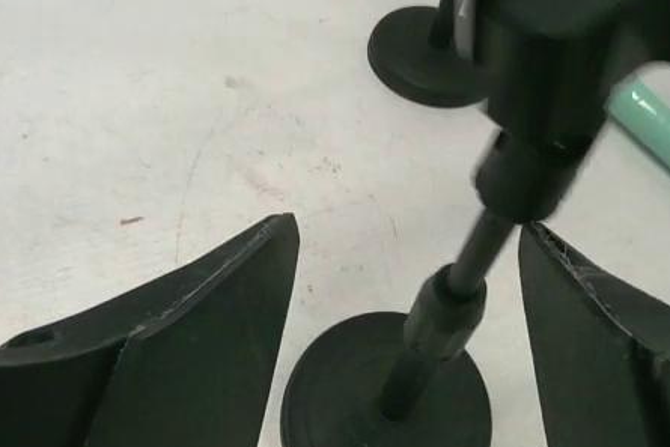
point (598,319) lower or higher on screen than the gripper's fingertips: lower
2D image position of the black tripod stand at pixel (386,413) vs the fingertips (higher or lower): lower
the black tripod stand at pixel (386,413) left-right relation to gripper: left
